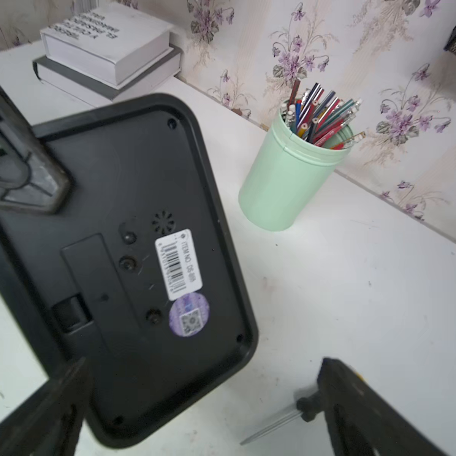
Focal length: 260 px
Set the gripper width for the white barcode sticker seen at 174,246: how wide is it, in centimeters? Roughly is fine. Roughly 2 centimeters.
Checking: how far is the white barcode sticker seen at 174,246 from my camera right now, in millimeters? Approximately 126 millimeters.
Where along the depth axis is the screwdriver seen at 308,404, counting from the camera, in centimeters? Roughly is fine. Depth: 28 centimeters.
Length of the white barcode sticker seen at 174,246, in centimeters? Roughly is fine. Maybe 3 centimeters.
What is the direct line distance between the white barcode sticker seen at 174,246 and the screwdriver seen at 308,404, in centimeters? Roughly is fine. About 26 centimeters.
